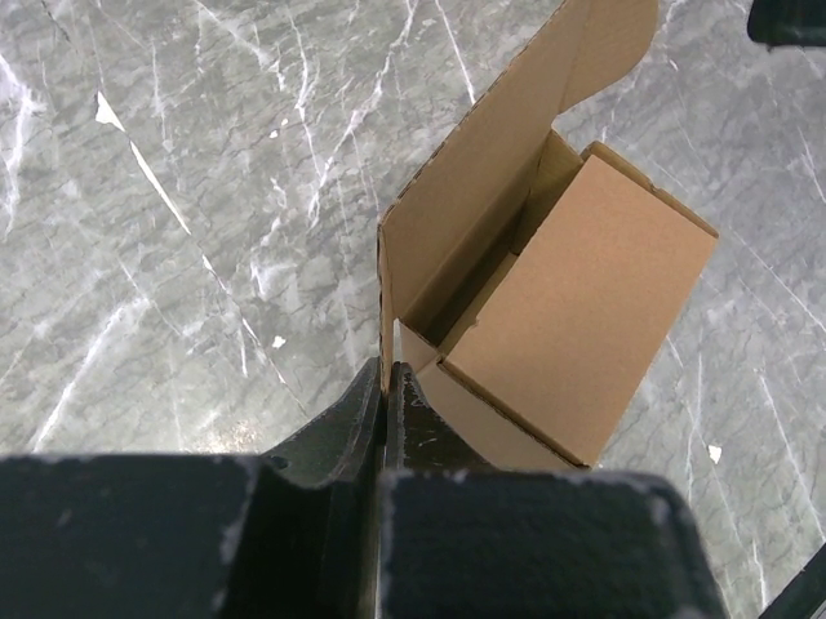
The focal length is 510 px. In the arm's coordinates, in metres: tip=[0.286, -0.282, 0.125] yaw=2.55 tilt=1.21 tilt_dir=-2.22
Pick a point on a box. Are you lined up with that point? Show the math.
Box: pixel (540, 270)
Where the gripper would land, going straight down: (362, 418)
Error right in the image ≈ 0.052 m
Error up in the image ≈ 0.040 m
Image right, in the arm's axes = (cos(yaw), sin(yaw)) = (cos(2.55), sin(2.55)) = (-0.830, 0.558)
Image up, in the arm's axes = (-sin(yaw), cos(yaw)) = (-0.558, -0.830)
Move = error right · image right + error up · image up = 0.052 · (-0.830, 0.558) + 0.040 · (-0.558, -0.830) = (-0.065, -0.004) m
New position = tip + move = (0.286, -0.282) + (-0.065, -0.004) = (0.221, -0.286) m
Length of the move = √((-0.065)² + (-0.004)²) = 0.065 m
Lined up (within 0.02 m)? 0.065 ≥ 0.02, so no
